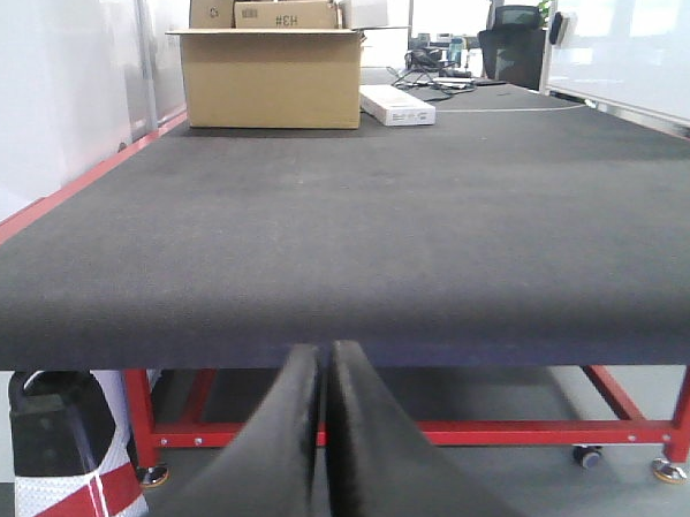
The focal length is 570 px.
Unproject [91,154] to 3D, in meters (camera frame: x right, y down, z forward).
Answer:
(-0.515, -0.211, 1.142)

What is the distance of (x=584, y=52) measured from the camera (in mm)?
1942

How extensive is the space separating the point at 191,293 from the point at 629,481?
4.282 feet

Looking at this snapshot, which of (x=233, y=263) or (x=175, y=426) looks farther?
(x=175, y=426)

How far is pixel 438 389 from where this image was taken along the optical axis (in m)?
1.797

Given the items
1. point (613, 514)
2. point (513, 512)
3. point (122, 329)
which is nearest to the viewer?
point (513, 512)

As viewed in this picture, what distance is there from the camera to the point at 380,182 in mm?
990

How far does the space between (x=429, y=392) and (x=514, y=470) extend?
0.371 meters

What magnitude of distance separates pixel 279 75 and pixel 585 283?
40.49 inches

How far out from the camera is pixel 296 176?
1.023 metres

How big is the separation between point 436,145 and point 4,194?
864 millimetres

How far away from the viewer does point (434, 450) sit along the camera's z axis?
8.0cm

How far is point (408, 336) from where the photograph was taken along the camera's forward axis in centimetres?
57.9

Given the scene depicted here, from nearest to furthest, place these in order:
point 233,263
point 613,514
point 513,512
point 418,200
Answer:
point 513,512
point 233,263
point 418,200
point 613,514

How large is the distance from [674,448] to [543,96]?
4.098 feet

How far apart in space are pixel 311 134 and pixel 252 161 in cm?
33.3

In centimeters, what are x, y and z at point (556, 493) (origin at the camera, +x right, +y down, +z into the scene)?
(50.5, 56.0, 140.4)

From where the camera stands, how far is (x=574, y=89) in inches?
79.85

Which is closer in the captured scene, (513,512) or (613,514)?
(513,512)

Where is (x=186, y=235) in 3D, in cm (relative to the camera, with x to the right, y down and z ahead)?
(-20.9, -3.0, 74.5)

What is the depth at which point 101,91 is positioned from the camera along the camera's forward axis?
1206 millimetres

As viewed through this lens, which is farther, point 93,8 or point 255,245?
point 93,8

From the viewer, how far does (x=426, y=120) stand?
1549 millimetres
